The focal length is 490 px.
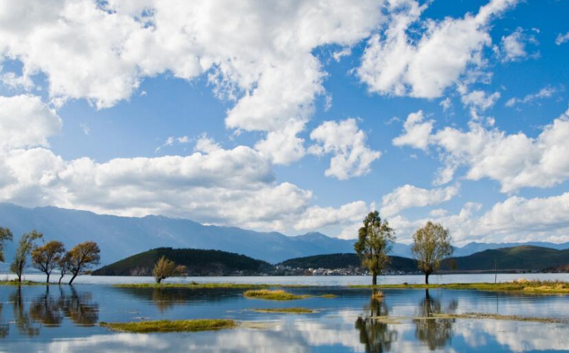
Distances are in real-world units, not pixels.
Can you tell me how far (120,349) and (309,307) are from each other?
131 feet

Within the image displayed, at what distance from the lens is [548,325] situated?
154 feet

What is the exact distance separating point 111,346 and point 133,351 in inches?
116

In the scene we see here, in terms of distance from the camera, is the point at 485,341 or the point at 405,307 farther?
the point at 405,307

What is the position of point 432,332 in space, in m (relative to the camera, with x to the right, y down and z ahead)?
(12.85, 13.66, 42.70)

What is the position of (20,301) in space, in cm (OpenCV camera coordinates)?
(-4269, 2039, 7939)

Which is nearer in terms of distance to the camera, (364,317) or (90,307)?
(364,317)

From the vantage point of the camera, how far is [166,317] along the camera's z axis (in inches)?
2188

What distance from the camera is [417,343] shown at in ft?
121

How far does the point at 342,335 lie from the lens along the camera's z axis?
41330 millimetres

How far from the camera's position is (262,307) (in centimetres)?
7140

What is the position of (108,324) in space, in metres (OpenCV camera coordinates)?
(-17.60, 14.93, 49.12)

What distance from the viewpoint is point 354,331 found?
43708mm

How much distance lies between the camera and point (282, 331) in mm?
43780

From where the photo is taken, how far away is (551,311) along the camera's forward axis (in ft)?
200

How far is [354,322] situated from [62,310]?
39.8m

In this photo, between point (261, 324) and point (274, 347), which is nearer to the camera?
point (274, 347)

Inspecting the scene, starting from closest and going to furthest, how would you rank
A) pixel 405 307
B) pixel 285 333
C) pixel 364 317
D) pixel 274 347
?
1. pixel 274 347
2. pixel 285 333
3. pixel 364 317
4. pixel 405 307

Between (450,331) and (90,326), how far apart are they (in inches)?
1348

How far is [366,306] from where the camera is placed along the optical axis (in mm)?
71579

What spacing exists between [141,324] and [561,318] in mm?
43881

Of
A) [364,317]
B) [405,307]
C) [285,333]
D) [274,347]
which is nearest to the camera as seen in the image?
[274,347]

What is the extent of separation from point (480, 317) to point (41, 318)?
161 feet
